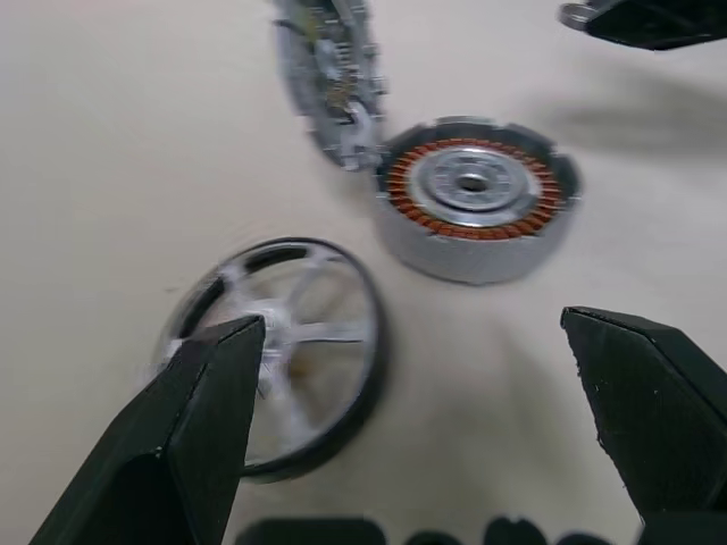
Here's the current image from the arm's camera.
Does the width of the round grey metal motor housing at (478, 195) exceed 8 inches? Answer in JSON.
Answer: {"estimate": false}
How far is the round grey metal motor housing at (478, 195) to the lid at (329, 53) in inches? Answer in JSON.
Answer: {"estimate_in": 3}
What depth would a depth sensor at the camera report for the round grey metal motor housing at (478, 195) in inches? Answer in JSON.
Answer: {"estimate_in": 7}
